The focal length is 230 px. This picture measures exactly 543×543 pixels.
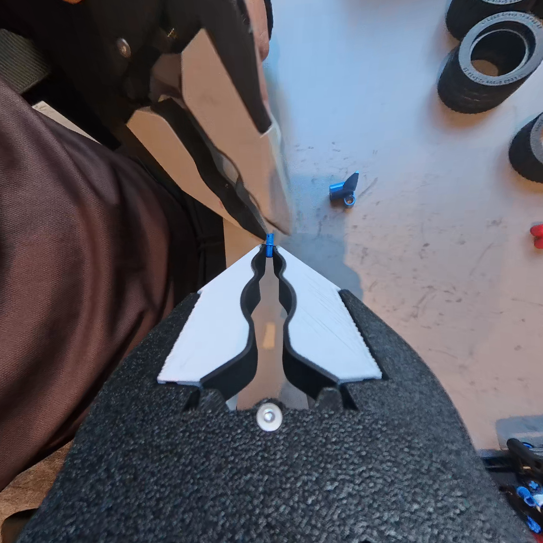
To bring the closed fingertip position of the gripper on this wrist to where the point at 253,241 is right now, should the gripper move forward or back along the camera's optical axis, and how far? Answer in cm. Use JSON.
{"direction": "forward", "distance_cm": 2.7}

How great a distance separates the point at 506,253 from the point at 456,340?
63mm

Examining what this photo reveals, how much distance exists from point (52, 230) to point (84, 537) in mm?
204

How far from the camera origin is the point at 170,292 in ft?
0.788

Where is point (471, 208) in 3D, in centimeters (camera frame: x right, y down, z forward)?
(13.0, -4.1, 14.8)

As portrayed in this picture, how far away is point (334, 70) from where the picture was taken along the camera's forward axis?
16.9 cm

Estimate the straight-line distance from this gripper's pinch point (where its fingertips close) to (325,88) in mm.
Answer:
130

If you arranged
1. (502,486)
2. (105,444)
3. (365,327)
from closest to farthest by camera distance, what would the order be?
1. (105,444)
2. (365,327)
3. (502,486)

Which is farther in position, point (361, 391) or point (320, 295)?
point (320, 295)

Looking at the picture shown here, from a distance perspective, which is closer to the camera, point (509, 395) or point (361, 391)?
point (361, 391)

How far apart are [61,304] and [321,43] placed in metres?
0.277

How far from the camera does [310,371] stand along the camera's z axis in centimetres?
6.7

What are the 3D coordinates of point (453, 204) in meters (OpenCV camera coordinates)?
(0.120, -0.044, 0.151)

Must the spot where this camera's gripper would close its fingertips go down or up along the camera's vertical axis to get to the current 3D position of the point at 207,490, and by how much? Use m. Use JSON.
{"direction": "down", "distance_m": 0.054}

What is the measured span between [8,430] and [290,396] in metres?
0.190

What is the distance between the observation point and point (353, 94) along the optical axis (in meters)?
0.166

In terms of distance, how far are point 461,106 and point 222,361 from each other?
0.674ft

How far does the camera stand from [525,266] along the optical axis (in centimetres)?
14.1

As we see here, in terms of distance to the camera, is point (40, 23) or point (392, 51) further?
point (392, 51)

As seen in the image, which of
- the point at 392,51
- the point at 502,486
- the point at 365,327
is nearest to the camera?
the point at 365,327

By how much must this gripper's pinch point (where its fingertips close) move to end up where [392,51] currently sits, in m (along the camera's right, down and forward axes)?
(0.086, -0.141, 0.007)

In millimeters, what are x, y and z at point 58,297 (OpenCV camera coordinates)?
(-158, 20, 170)

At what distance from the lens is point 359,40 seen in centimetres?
16.5

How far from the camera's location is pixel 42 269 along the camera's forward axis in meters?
0.165

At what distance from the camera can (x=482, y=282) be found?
0.479 ft

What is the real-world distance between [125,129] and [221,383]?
5.52 inches

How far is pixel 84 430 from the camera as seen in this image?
0.173 feet
